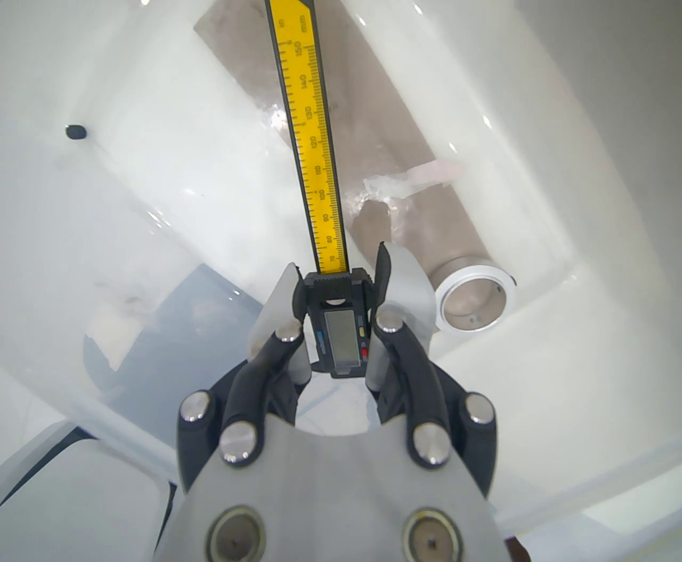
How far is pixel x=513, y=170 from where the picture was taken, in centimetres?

12.8 centimetres

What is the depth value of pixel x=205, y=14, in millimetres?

107 millimetres

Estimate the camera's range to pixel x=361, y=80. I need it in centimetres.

11.6 centimetres

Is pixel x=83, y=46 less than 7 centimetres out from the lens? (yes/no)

no

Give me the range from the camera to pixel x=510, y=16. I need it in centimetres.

10.1 centimetres

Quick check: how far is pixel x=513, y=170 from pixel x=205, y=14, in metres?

0.166 metres

